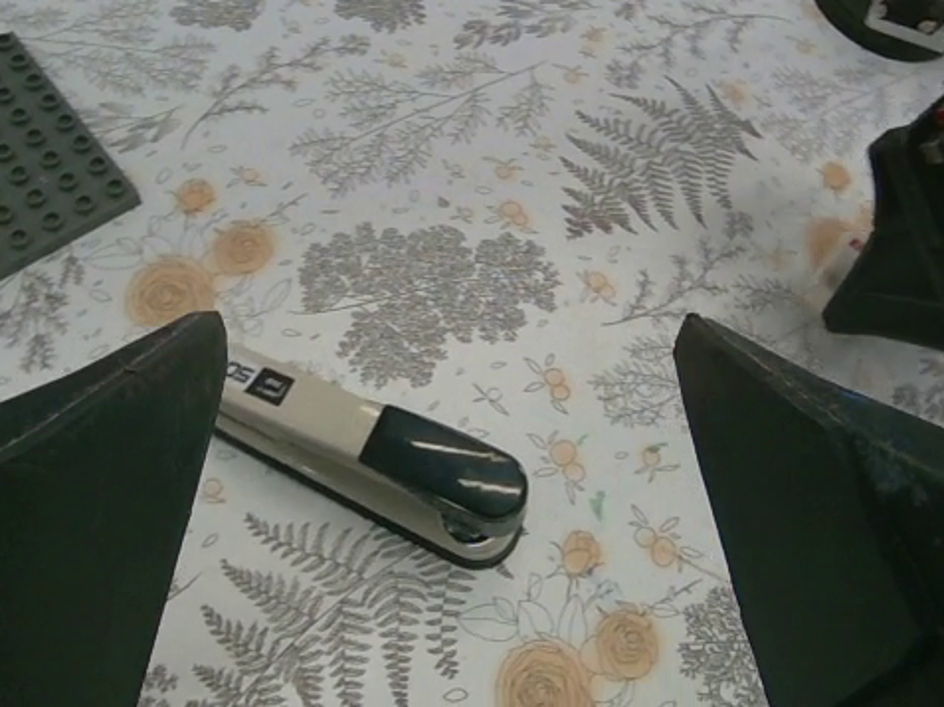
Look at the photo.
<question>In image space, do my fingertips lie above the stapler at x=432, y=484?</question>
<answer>Yes.</answer>
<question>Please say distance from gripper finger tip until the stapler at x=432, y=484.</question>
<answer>15 cm in a straight line.</answer>
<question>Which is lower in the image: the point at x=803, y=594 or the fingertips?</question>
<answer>In the image, the point at x=803, y=594 appears lower than the fingertips.</answer>
